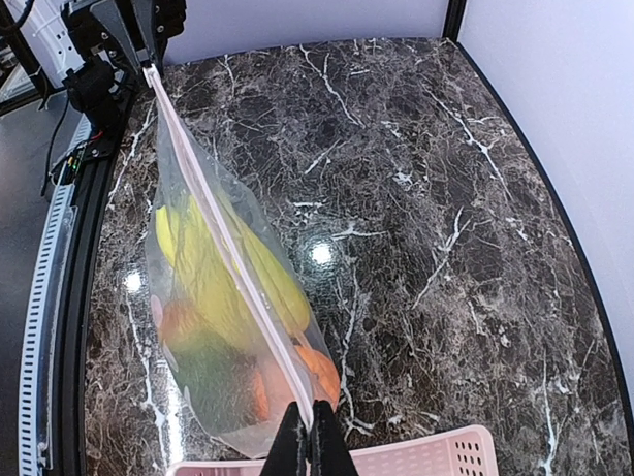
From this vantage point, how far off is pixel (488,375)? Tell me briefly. The image puts pixel (488,375) at a depth of 36.1 centimeters.
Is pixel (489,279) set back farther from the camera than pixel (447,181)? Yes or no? No
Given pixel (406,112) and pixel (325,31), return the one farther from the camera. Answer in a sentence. Between pixel (406,112) and pixel (325,31), the one lying at greater depth is pixel (325,31).
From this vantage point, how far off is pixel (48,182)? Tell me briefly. Pixel (48,182) is at a depth of 51.8 centimeters.
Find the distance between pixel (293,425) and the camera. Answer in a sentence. From the viewpoint of this photo, pixel (293,425) is 7.7 centimeters away.
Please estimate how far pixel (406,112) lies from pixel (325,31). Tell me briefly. The 3D distance between pixel (406,112) and pixel (325,31) comes to 30.9 centimeters.
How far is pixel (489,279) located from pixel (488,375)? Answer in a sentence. Pixel (488,375) lies at a distance from pixel (489,279) of about 12.3 centimeters.
